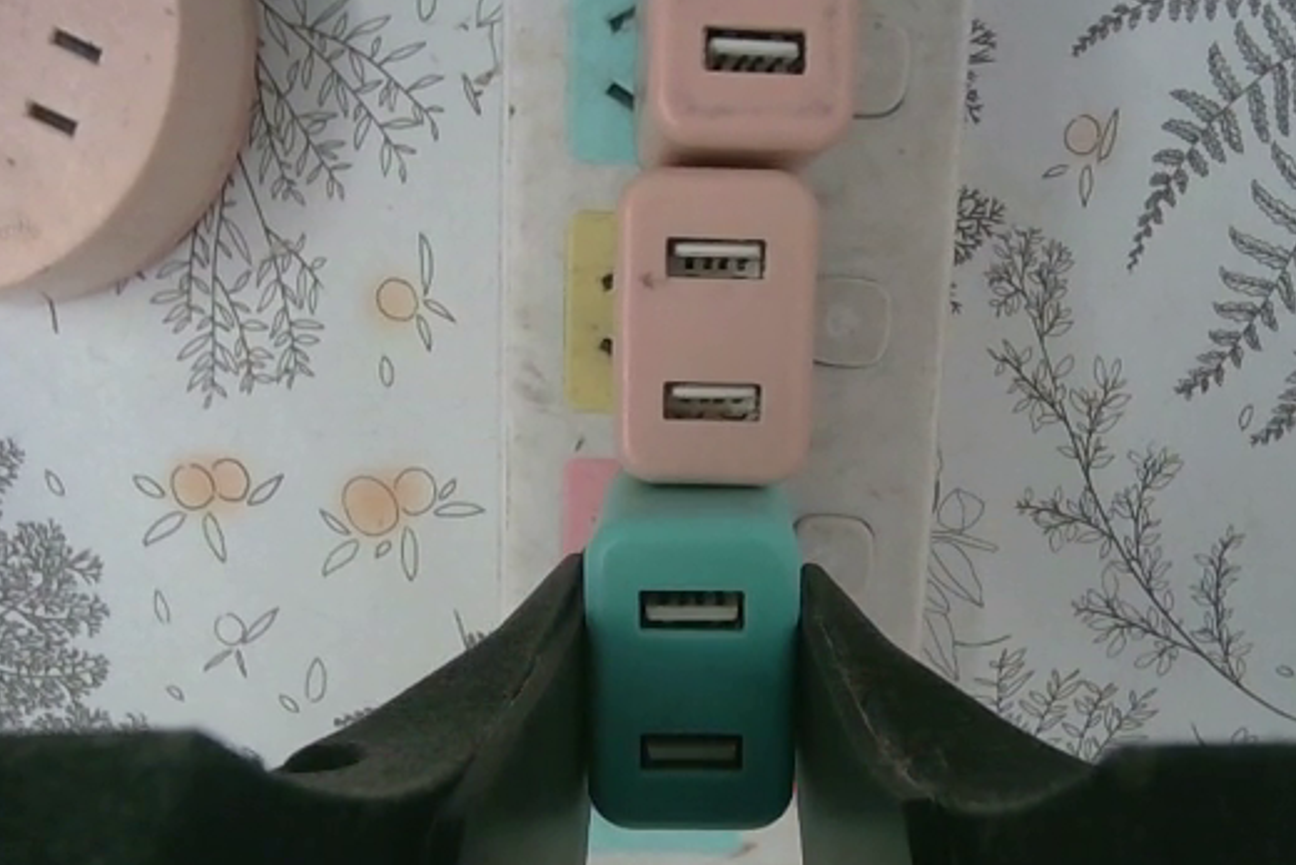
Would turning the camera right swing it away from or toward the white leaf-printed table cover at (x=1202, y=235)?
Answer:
toward
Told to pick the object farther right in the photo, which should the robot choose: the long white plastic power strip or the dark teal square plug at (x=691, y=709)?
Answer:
the long white plastic power strip
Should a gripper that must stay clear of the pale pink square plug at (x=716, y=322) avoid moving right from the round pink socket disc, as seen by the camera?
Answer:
yes
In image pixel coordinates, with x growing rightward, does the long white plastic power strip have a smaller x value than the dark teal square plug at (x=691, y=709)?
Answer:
no
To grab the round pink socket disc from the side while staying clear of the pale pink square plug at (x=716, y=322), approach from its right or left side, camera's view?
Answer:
left
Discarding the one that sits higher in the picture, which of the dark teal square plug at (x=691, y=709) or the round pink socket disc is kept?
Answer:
the dark teal square plug
